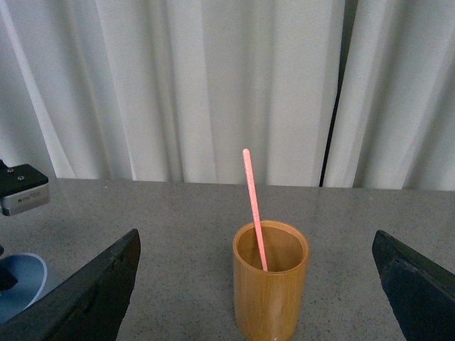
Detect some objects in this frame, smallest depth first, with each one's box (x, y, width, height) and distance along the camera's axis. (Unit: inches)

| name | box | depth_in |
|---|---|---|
| orange cup | [232, 220, 78, 121] | 11.6 |
| pink straw | [242, 148, 26, 123] | 12.8 |

